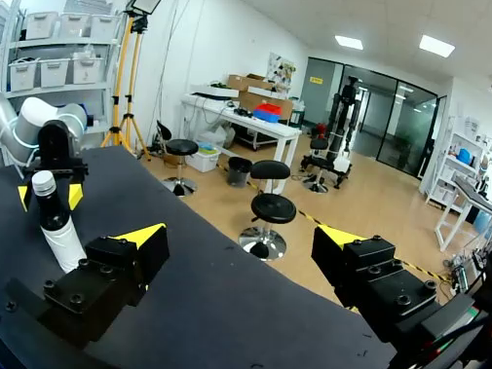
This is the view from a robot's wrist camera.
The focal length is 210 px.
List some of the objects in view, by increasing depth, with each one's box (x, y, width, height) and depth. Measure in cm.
- white storage bin: [91, 15, 28, 25], 120.0 cm
- white storage bin: [72, 57, 31, 27], 123.0 cm
- black round stool: [239, 161, 57, 100], 142.9 cm
- black trash can: [227, 157, 25, 31], 219.8 cm
- white storage bin: [185, 151, 34, 21], 236.6 cm
- white desk: [181, 94, 120, 100], 238.8 cm

